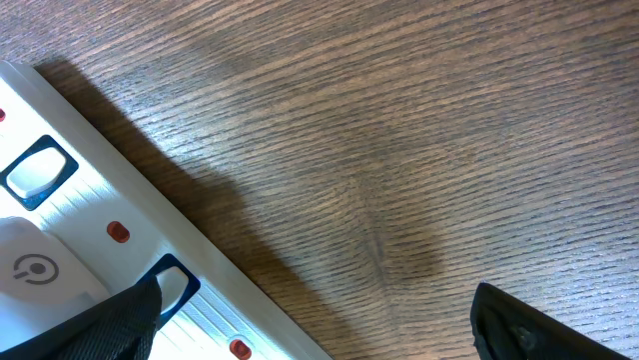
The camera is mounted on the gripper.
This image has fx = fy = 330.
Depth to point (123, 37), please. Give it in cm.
11.3 cm

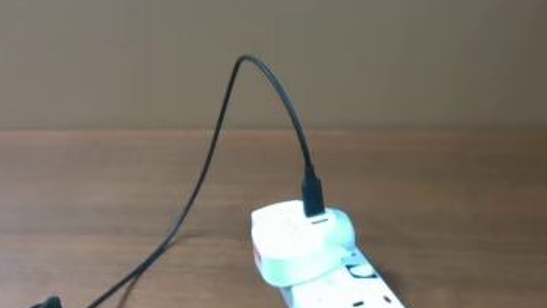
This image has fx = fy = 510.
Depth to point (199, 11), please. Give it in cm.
60.5 cm

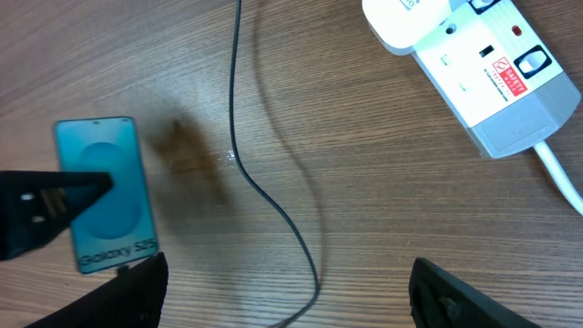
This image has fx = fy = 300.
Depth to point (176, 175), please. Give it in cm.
34.2 cm

